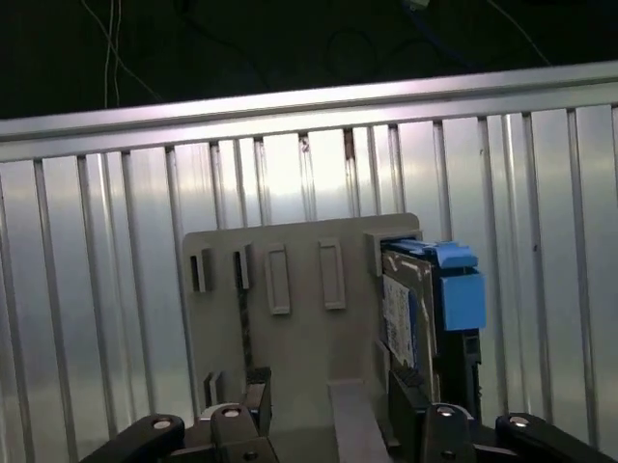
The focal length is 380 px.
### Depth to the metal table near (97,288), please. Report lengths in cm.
34.4 centimeters.

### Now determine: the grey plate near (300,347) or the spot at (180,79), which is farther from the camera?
The spot at (180,79).

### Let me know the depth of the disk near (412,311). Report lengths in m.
0.223 meters.

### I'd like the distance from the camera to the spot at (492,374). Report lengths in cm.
34.4 centimeters.

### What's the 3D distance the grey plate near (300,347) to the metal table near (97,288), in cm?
19.1 centimeters.

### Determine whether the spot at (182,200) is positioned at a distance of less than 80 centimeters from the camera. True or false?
True.

